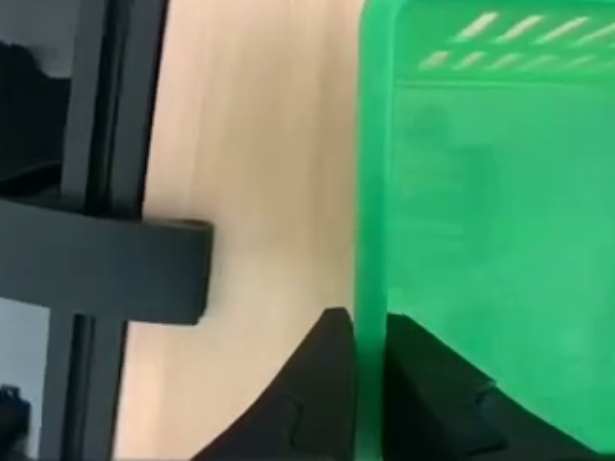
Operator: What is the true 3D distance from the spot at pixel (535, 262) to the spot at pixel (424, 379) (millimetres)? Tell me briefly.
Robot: Somewhere around 84 mm.
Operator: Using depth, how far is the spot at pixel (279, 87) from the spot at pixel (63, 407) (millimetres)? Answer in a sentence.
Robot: My estimate is 98 mm.
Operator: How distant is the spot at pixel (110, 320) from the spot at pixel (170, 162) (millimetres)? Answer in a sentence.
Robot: They're about 42 mm apart.
